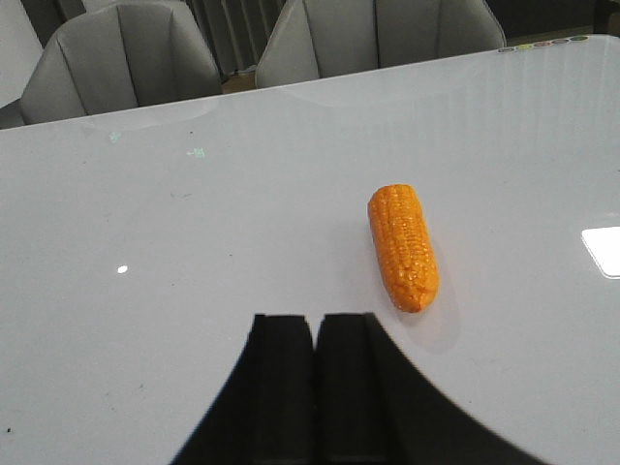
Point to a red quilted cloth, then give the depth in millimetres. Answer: No red quilted cloth in this image.
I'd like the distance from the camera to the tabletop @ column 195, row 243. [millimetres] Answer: 468 mm.
